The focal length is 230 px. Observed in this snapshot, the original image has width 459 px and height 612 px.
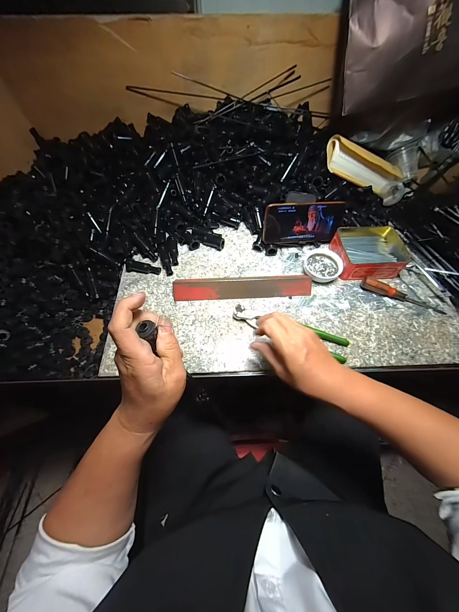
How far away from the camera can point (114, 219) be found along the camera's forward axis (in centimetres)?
50.1

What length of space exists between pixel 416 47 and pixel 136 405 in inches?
28.60

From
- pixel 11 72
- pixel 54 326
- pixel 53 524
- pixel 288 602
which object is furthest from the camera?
pixel 11 72

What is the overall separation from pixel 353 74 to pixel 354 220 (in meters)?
0.27

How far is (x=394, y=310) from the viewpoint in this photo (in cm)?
44.0

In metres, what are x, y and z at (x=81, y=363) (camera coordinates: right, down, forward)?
(-0.248, 0.096, 0.391)

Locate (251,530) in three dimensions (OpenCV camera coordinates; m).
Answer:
(0.021, 0.216, 0.224)

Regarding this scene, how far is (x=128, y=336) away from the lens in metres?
0.20

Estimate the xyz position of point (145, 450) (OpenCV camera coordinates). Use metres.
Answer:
(-0.086, 0.148, 0.239)

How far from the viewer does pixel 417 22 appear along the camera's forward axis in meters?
0.40

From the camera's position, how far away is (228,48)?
489 mm

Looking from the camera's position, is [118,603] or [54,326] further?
[54,326]

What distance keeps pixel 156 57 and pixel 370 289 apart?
65.6 cm

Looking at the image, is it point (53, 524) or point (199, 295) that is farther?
point (199, 295)

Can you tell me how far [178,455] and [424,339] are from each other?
505 mm

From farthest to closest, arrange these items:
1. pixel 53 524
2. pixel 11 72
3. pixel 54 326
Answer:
1. pixel 11 72
2. pixel 54 326
3. pixel 53 524

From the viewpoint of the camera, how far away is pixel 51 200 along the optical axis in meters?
0.48

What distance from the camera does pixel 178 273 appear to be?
0.48m

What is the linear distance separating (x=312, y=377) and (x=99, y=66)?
2.449 feet

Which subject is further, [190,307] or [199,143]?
[199,143]

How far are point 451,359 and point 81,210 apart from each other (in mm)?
757

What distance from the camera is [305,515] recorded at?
231 millimetres

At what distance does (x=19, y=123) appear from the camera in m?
0.55
